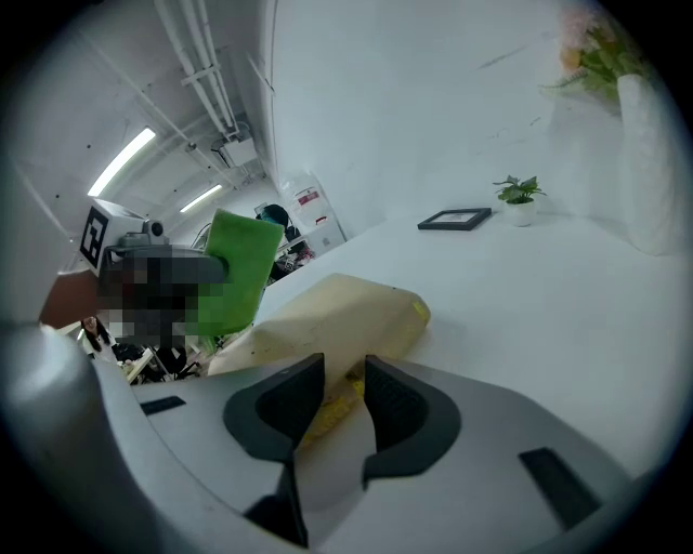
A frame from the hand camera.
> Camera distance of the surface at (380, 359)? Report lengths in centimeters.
9.6 cm.
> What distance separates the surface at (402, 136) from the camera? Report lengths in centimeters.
41.3 cm.
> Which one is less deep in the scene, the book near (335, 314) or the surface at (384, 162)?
The book near (335, 314).
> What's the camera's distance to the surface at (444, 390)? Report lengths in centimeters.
5.6 cm.
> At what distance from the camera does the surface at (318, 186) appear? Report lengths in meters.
1.345 m.
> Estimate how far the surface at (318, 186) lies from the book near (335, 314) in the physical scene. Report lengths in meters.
1.441 m.
